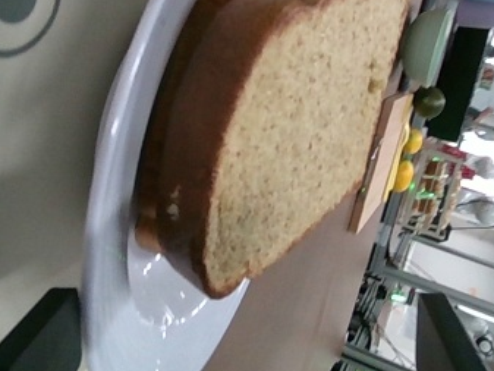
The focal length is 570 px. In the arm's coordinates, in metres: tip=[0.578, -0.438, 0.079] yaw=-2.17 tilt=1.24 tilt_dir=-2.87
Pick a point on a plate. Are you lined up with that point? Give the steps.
Plate: at (153, 327)
Spot straight below the gripper: (131, 271)
Offset right in the image ≈ 0.001 m
Offset up in the image ≈ -0.040 m
Image right, in the arm's axes = (cos(yaw), sin(yaw)) = (cos(-2.17), sin(-2.17)) = (-0.564, -0.826)
Image up, in the arm's axes = (-sin(yaw), cos(yaw)) = (0.826, -0.564)
Move = offset right × image right + offset up × image up = 0.001 × (-0.564, -0.826) + (-0.040) × (0.826, -0.564) = (-0.034, 0.022) m
New position = tip + move = (0.578, -0.438) + (-0.034, 0.022) = (0.544, -0.416) m
Distance to move = √((-0.034)² + 0.022²) = 0.040 m
Lined up (within 0.02 m)? 0.040 ≥ 0.02, so no
